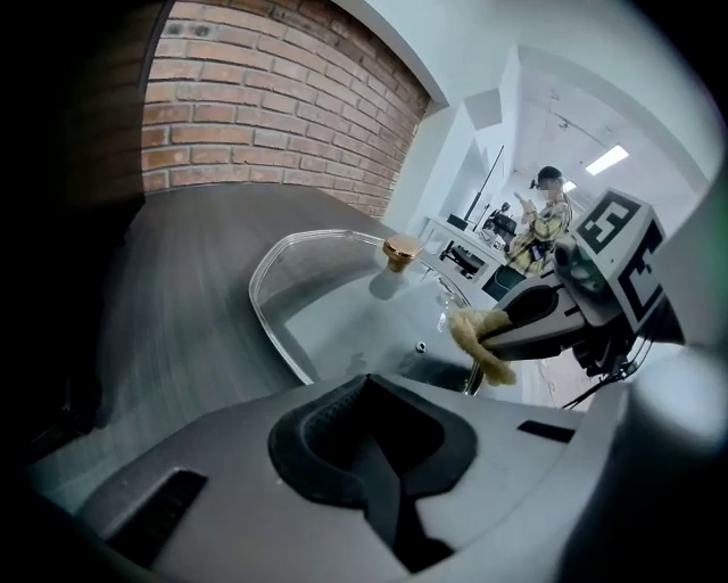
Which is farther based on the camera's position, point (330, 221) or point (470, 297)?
point (330, 221)

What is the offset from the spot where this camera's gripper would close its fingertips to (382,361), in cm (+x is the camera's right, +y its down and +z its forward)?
(0.8, 0.8, 3.0)

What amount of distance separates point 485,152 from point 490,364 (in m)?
2.094

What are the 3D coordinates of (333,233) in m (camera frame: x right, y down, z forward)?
(-0.055, -0.102, 0.299)

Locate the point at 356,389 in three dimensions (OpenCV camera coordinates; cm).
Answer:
(-0.4, 5.8, 9.1)

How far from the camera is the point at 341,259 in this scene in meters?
0.247

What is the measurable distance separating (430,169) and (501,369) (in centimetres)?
105.8

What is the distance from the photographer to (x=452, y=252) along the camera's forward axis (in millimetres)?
1717

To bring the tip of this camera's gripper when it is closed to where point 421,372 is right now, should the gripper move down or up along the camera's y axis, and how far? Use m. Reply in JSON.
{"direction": "down", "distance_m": 0.023}

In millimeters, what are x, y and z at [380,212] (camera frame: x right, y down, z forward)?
(106, -507, 1054)

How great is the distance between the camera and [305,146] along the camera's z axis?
0.490 meters

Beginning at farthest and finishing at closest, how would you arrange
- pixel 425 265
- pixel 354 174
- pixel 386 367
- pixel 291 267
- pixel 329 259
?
pixel 354 174 > pixel 425 265 > pixel 329 259 > pixel 291 267 > pixel 386 367

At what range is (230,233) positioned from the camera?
8.28 inches

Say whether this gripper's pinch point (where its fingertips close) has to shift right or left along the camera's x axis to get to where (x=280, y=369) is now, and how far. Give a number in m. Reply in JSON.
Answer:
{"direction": "left", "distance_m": 0.068}

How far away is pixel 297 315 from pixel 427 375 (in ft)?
0.432

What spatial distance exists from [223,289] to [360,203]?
88.5cm

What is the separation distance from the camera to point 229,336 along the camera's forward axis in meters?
0.112

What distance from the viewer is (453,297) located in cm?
26.9

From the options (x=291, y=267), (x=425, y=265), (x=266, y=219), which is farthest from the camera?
(x=425, y=265)

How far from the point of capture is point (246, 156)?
15.07 inches

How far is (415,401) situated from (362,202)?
0.979 meters

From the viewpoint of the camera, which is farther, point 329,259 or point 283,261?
point 329,259

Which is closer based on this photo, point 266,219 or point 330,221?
point 266,219

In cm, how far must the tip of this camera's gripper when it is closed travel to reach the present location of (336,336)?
5.0

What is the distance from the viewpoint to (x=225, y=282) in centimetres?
14.7

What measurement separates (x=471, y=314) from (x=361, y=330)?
0.366 feet

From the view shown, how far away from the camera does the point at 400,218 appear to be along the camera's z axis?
3.417ft
